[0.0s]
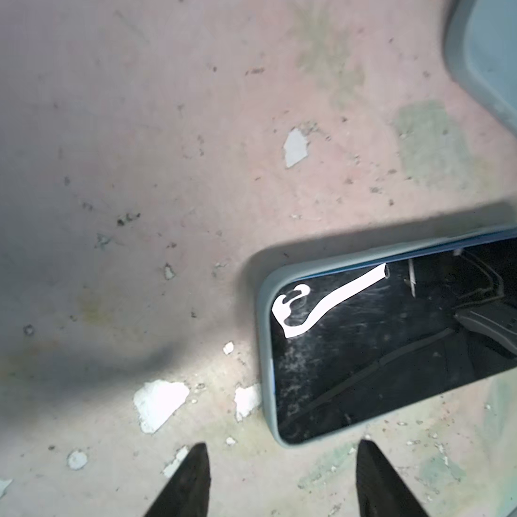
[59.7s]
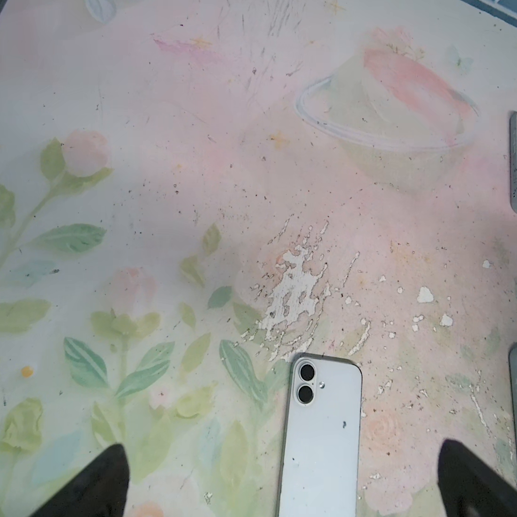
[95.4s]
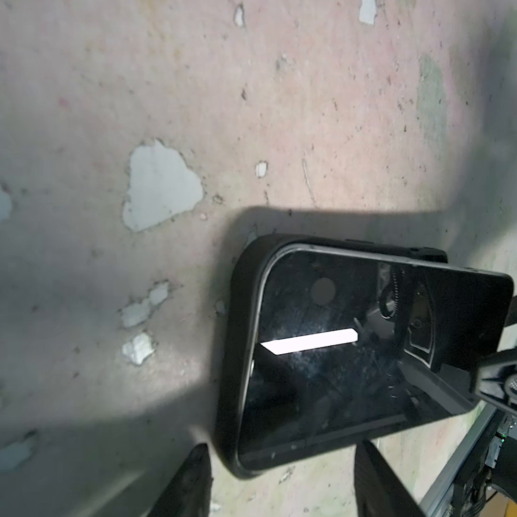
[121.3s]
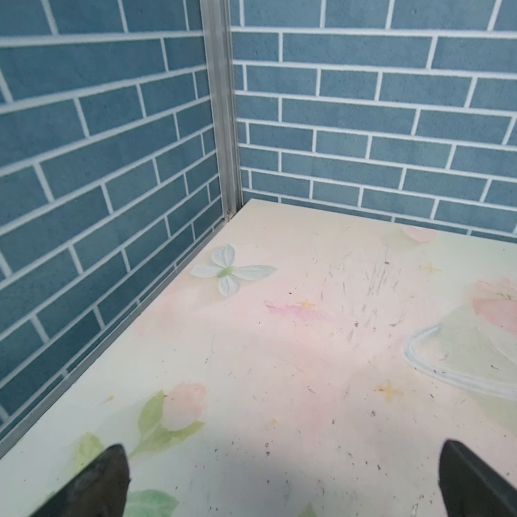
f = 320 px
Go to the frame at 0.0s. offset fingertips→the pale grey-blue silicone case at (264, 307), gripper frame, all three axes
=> Move the gripper 5 mm to the left, 26 mm up and 37 mm forward.
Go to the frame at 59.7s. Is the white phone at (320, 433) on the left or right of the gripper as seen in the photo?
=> The answer is right.
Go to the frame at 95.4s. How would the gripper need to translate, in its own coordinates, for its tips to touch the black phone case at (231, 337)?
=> Move the gripper 14 mm to the left, 29 mm up and 15 mm forward.
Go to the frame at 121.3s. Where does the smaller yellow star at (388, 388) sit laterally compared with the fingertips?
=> That's 106 mm to the right.
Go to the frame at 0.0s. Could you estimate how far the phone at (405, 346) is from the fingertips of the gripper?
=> That's about 77 mm.
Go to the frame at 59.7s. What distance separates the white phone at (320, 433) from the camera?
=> 289 mm.
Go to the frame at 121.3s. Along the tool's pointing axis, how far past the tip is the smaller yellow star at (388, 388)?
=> That'd be 163 mm.
